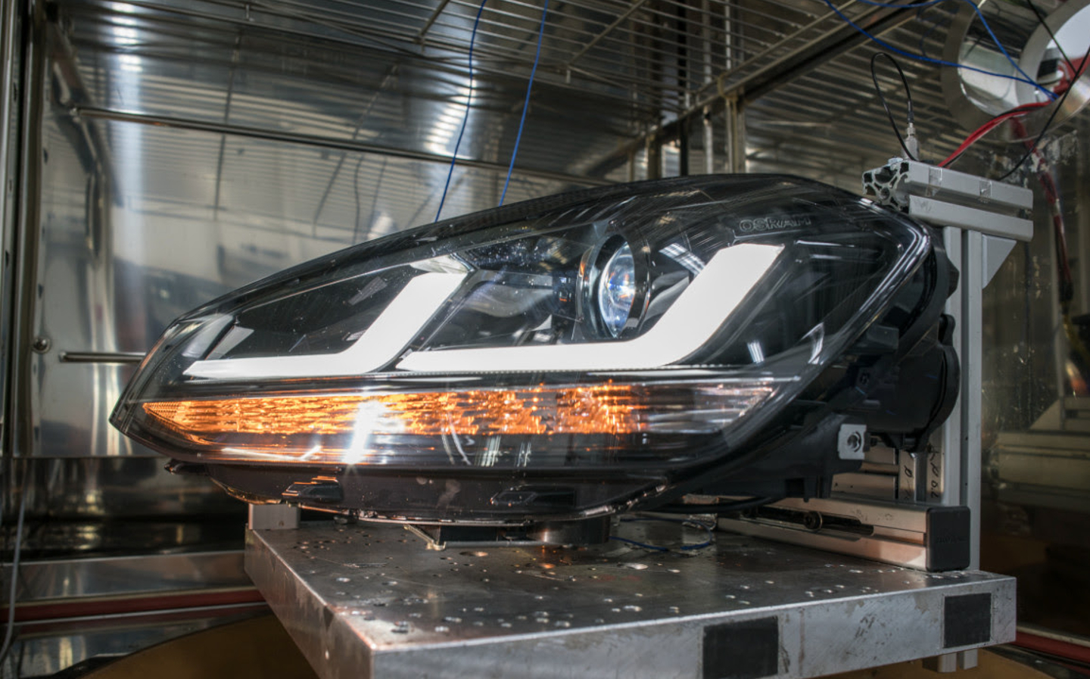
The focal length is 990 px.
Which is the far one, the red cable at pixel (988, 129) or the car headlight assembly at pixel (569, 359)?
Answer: the red cable
